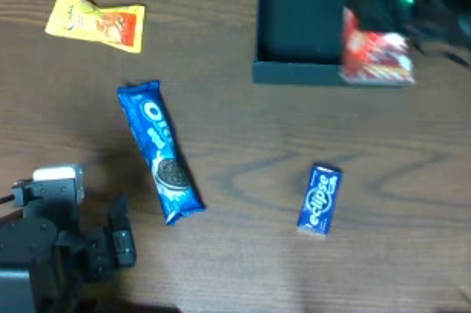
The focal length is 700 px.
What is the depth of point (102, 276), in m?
0.722
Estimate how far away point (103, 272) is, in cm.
71.9
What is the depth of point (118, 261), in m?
0.739
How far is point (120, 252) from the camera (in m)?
0.734
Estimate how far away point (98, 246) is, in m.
0.704
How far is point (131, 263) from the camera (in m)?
0.740
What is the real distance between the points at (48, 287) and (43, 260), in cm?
3.0
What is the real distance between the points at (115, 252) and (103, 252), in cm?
2.8
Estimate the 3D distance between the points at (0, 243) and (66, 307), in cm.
9.6
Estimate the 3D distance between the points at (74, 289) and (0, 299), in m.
0.098
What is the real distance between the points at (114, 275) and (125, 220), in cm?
5.8
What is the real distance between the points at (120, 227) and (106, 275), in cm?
5.0
